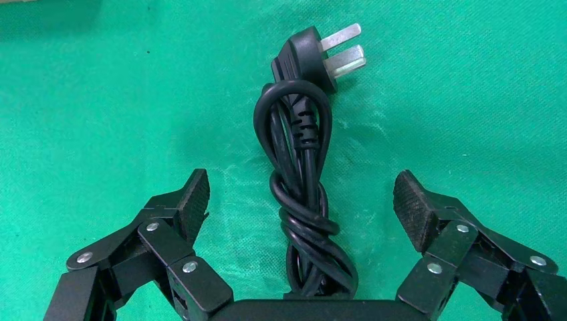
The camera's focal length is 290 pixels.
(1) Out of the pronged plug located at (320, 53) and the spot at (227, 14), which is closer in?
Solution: the pronged plug located at (320, 53)
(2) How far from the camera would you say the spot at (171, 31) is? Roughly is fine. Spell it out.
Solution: nineteen centimetres
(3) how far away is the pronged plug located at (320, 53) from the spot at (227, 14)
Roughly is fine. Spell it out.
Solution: eight centimetres
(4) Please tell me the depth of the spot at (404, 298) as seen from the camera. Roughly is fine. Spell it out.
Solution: seven centimetres
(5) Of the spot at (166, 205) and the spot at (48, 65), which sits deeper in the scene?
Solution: the spot at (48, 65)
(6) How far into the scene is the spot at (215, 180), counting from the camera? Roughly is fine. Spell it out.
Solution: nineteen centimetres
